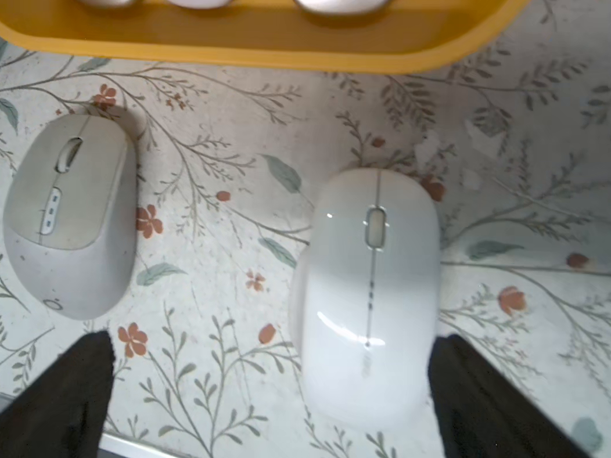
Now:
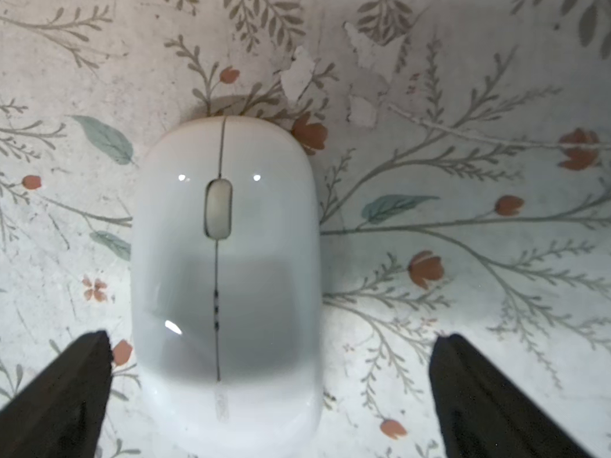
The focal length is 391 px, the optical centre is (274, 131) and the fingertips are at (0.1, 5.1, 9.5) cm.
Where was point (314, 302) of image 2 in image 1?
[436, 304]
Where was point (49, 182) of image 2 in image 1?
[235, 197]
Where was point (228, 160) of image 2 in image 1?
[383, 196]
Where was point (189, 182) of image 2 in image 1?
[355, 207]
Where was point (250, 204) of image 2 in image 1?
[396, 229]
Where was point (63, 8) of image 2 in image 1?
[269, 84]
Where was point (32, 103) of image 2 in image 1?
[235, 142]
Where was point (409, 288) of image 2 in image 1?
[498, 314]
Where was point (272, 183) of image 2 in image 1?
[410, 217]
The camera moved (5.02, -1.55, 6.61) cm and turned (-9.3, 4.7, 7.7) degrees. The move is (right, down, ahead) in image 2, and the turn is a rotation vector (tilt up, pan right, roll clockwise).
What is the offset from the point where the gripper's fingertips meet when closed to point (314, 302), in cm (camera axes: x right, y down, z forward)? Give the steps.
In image 1: (436, 304)
Lens distortion: small
With the camera's turn undone = (436, 304) rotated by (9.3, -4.7, -7.7) degrees = (408, 210)
Parallax in x = 408 - 314 = 94 px
Pixels from centre = 408 - 274 = 134 px
Depth = (focal length * move right - pixels from centre * move ahead) / parallax = (391 * 5.02 - 134 * 6.61) / 94 = (1962.82 - 885.74) / 94 = 1077.08 / 94 = 11.5 cm
Right of the camera ~ 1.2 cm
Down from the camera ~ 4.6 cm
From the fingertips = (right, down, depth) - fingertips = (1.2, 4.6, 11.5) - (0.1, 5.1, 9.5) = (1.1, -0.5, 2.0) cm
Would closing now pinch that exact spot? no
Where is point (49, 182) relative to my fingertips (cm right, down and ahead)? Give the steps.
In image 1: (235, 197)
Lens distortion: small
With the camera's turn undone = (235, 197) rotated by (9.3, -4.7, -7.7) degrees = (208, 140)
Parallax in x = 208 - 49 = 159 px
Pixels from centre = 208 - 274 = -66 px
Depth = (focal length * move right - pixels from centre * move ahead) / parallax = (391 * 5.02 - (-66) * 6.61) / 159 = (1962.82 - (-436.26)) / 159 = 2399.08 / 159 = 15.1 cm
Right of the camera ~ -8.7 cm
Down from the camera ~ 1.8 cm
From the fingertips = (right, down, depth) - fingertips = (-8.7, 1.8, 15.1) - (0.1, 5.1, 9.5) = (-8.8, -3.3, 5.6) cm
Would closing now pinch that exact spot? no
